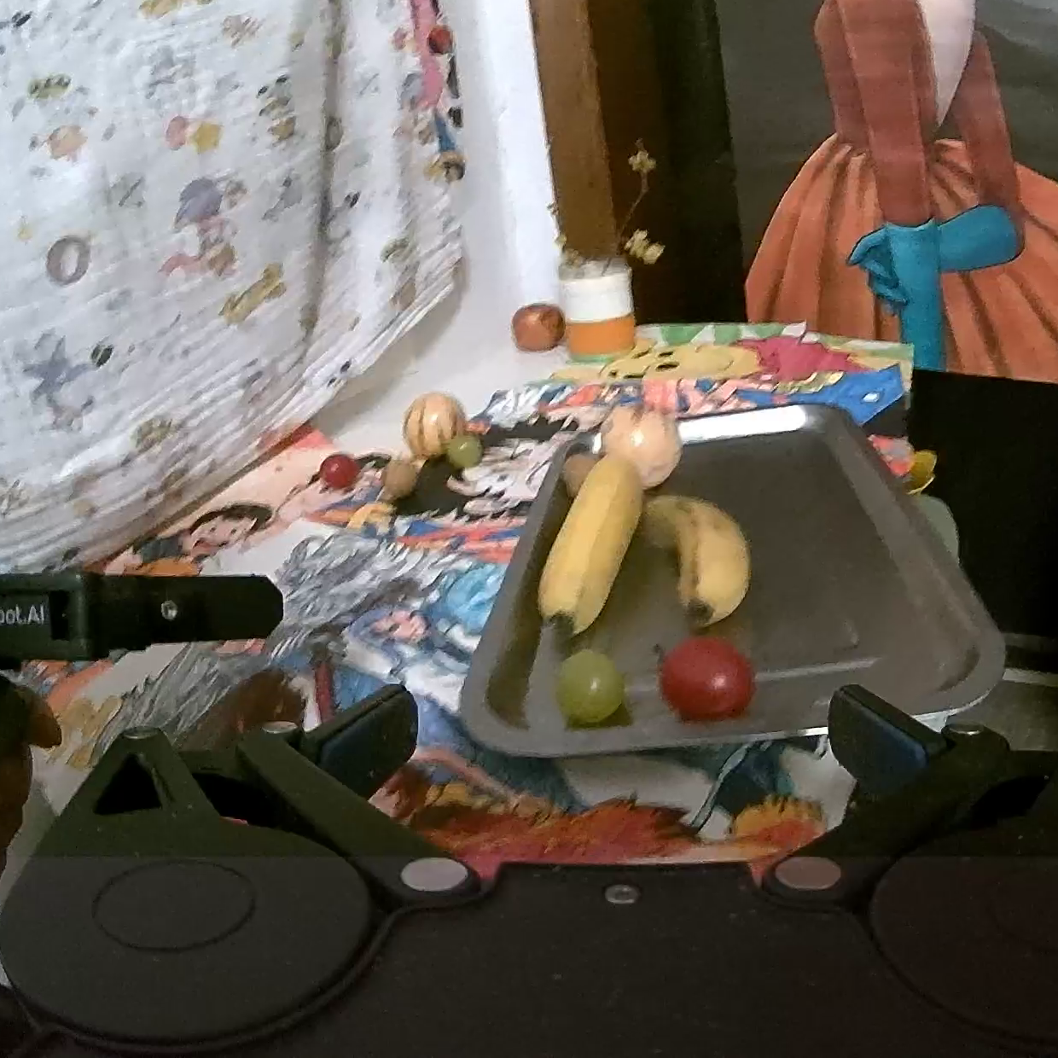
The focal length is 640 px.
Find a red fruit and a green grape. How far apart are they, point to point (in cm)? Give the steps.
Red fruit: pixel (707, 679), depth ≈ 20.9 cm
Green grape: pixel (590, 688), depth ≈ 22.1 cm
Gap in the image plane ≈ 4.0 cm
Depth gap = 22.1 - 20.9 = 1.2 cm
Straight-line distance = √(gap in the image plane² + depth gap²) = √(4.0² + 1.2²) = 4.2 cm
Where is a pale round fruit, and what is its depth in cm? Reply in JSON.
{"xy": [643, 447], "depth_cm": 37.1}
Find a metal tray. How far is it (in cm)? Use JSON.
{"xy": [872, 545], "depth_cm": 29.9}
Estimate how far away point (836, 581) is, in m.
0.280
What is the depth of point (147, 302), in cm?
34.9
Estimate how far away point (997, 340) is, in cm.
77.9
